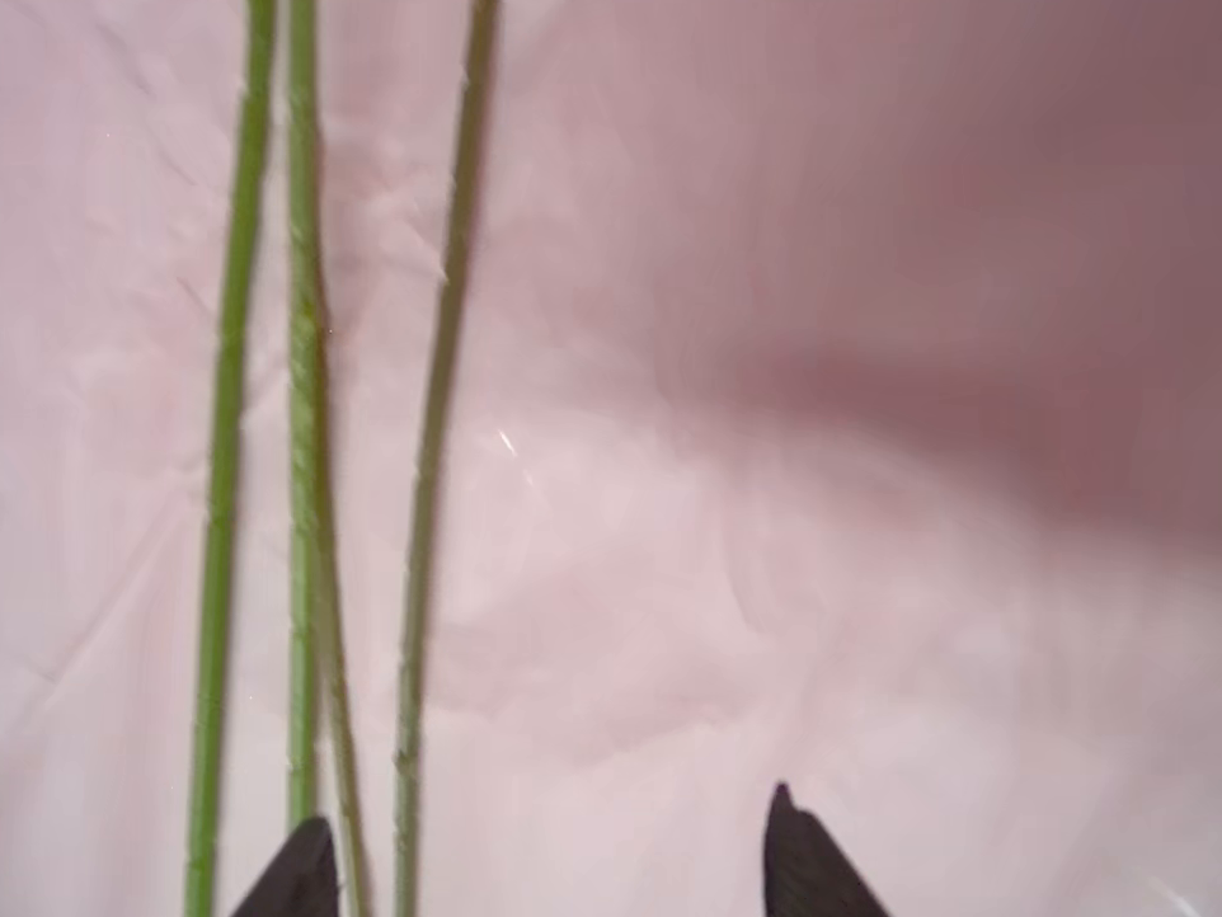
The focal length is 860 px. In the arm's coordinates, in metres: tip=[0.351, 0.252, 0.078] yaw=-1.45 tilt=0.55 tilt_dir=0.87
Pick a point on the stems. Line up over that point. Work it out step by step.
Stems: at (304, 299)
Going straight down, the gripper lands at: (681, 647)
Gap right in the image ≈ -0.079 m
Gap up in the image ≈ 0.059 m
Image right, in the arm's axes = (cos(yaw), sin(yaw)) = (cos(-1.45), sin(-1.45)) = (0.121, -0.993)
Image up, in the arm's axes = (-sin(yaw), cos(yaw)) = (0.993, 0.121)
Move = gap right × image right + gap up × image up = -0.079 × (0.121, -0.993) + 0.059 × (0.993, 0.121) = (0.049, 0.086) m
Goal = tip + move = (0.351, 0.252) + (0.049, 0.086) = (0.400, 0.338) m
Length of the move = √(0.049² + 0.086²) = 0.099 m
Lined up to begin with (within 0.02 m)? 0.099 ≥ 0.02, so no
